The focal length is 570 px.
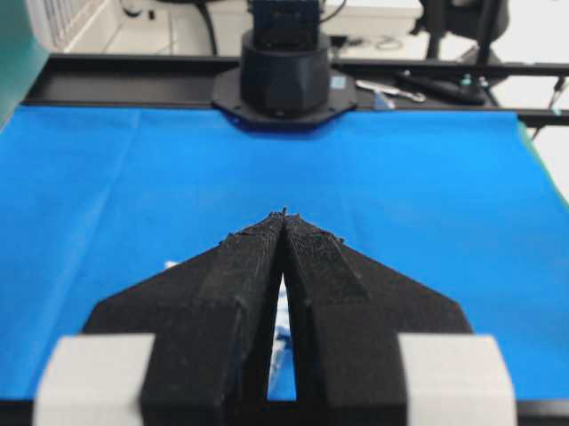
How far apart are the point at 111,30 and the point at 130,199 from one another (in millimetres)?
2565

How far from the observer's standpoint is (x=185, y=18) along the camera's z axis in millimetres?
1453

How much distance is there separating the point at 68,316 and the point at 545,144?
633mm

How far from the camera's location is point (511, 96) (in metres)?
0.871

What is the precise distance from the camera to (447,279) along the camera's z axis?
1.721 ft

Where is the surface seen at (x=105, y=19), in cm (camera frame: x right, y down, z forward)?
(-85.4, -95.7, 284.8)

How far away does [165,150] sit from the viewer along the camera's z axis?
70.6 cm

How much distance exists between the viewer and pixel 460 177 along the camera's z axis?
26.19 inches

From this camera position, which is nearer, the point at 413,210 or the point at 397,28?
the point at 413,210

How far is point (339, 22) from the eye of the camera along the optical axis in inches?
56.63

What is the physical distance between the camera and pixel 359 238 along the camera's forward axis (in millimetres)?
574

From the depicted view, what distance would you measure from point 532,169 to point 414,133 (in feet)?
0.499

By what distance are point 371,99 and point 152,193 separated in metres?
0.380

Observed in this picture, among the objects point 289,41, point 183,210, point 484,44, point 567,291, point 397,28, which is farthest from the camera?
point 397,28

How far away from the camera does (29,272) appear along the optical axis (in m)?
0.519

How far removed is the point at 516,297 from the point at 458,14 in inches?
69.16

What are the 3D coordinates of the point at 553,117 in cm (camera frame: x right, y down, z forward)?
(39.0, -12.8, 78.8)

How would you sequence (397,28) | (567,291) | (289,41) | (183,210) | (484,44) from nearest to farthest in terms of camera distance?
(567,291)
(183,210)
(289,41)
(484,44)
(397,28)

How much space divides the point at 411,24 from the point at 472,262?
3.440ft

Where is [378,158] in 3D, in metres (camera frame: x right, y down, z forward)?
(0.128, -0.063, 0.698)

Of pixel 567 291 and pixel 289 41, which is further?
pixel 289 41

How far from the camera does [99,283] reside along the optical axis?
0.512m

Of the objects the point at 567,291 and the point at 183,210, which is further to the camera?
the point at 183,210
